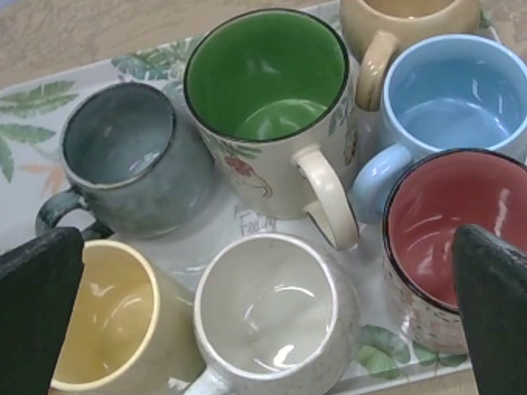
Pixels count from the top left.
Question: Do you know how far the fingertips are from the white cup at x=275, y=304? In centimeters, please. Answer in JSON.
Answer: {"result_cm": 26.5}

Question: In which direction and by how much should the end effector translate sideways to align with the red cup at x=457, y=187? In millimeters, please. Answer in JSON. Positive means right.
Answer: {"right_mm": 96}

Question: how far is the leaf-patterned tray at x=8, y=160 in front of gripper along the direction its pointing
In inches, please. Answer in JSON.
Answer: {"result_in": 9.7}

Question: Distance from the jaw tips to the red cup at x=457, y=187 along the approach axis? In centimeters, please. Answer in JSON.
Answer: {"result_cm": 12.1}

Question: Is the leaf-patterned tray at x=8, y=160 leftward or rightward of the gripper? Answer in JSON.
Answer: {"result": "left"}

